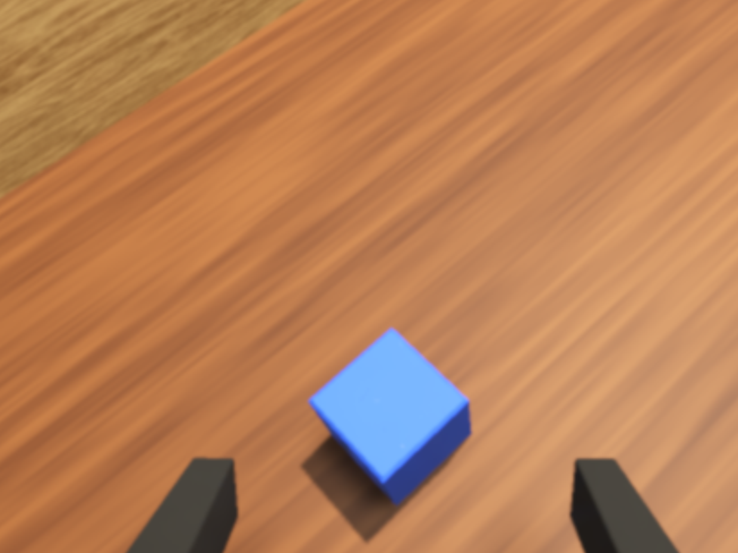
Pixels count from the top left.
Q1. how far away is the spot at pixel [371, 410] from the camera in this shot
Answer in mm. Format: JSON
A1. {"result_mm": 169}

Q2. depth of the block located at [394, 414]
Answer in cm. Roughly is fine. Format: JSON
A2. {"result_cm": 17}

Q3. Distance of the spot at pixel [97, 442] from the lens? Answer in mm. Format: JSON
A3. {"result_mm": 209}

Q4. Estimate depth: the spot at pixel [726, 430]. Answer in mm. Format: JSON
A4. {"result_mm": 180}

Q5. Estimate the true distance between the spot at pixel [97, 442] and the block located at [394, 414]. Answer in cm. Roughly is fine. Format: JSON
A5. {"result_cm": 10}

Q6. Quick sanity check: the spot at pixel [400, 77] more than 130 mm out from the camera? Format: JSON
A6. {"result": true}

